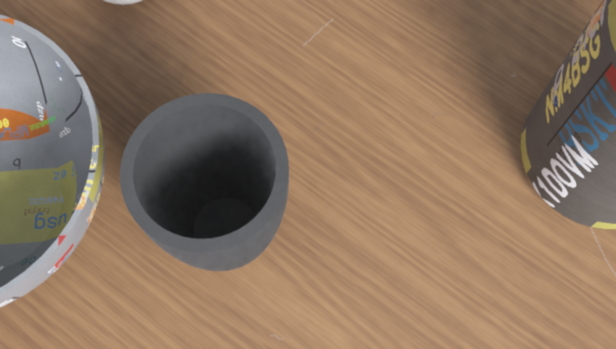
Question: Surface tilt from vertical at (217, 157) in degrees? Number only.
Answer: 10

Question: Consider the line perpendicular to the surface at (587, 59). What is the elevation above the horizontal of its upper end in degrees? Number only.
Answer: 0

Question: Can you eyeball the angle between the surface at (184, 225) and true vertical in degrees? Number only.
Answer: 15

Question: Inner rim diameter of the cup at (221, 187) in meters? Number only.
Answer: 0.046

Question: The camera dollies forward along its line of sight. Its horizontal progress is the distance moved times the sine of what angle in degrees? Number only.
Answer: 20

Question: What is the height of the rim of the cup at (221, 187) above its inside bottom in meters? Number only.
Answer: 0.069

